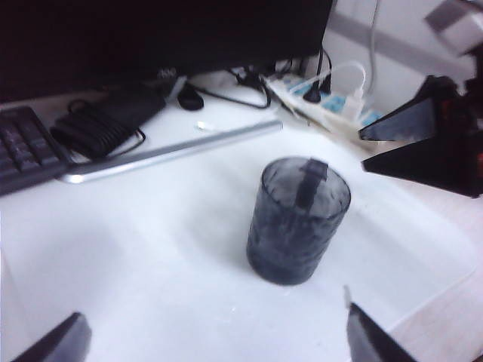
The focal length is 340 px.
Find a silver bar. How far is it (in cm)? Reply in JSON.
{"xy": [79, 173], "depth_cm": 37.5}
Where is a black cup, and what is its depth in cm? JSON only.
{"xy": [303, 197], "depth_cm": 30.9}
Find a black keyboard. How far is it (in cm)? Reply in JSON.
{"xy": [32, 160], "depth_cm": 35.3}
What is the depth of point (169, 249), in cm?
32.8
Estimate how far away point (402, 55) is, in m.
0.638
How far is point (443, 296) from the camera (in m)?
0.341
